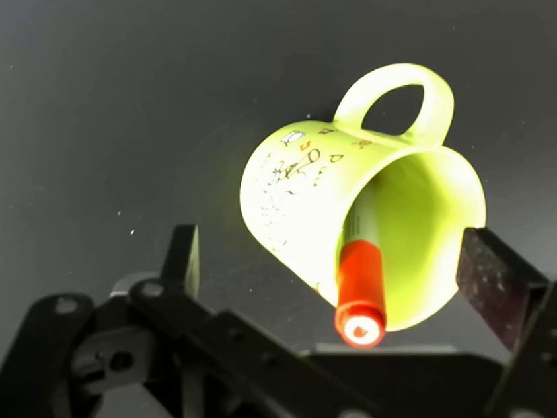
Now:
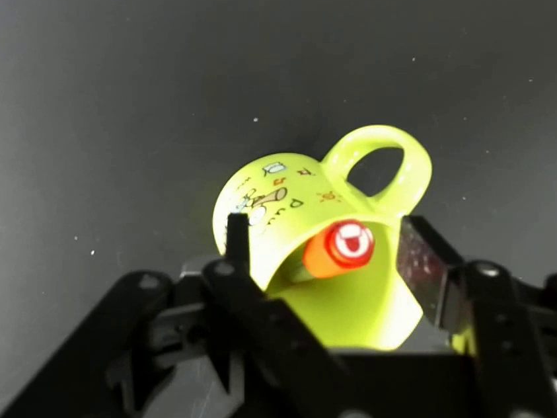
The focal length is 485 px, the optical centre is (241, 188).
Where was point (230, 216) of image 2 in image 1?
moved
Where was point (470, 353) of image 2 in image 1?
on the gripper
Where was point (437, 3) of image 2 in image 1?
[464, 43]
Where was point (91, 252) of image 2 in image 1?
[130, 235]
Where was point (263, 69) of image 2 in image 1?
[323, 72]
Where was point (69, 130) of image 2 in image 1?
[138, 99]
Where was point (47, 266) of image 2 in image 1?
[82, 245]
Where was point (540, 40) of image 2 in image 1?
[534, 91]
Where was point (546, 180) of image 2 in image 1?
[527, 219]
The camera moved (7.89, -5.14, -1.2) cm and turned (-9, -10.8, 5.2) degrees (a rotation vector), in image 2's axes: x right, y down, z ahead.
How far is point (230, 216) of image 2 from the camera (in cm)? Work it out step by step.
In image 1: it moved, so can't triangulate
Depth by eye ≈ 16.0 cm
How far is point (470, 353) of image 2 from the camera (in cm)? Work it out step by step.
In image 1: it moves with the camera, so can't triangulate
Depth by eye ≈ 9.6 cm
